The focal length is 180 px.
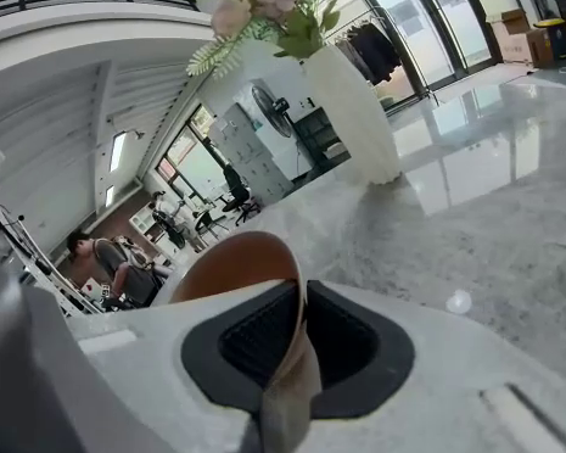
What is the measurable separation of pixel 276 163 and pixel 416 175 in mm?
2811

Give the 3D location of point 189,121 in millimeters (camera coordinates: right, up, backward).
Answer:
(-2298, 2385, -3714)

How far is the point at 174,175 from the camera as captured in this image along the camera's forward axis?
16.474ft

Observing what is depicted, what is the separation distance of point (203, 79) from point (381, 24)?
3.122 m

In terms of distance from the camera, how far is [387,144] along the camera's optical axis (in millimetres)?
212

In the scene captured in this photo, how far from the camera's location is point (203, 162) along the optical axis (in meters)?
4.377

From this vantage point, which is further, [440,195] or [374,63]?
[374,63]

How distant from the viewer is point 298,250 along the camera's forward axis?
11.44 inches

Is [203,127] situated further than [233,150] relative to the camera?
Yes

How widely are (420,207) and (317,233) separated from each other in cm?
15.5

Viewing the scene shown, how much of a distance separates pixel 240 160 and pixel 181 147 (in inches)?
93.13

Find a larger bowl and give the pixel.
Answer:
(230, 262)

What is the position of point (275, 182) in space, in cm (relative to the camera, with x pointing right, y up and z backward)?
(-14.1, 79.3, -324.5)

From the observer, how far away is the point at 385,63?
150.3 cm

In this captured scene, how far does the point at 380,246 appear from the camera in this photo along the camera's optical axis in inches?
7.67

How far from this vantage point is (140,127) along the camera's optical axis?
2.923 meters

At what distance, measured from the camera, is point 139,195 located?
16.871 feet
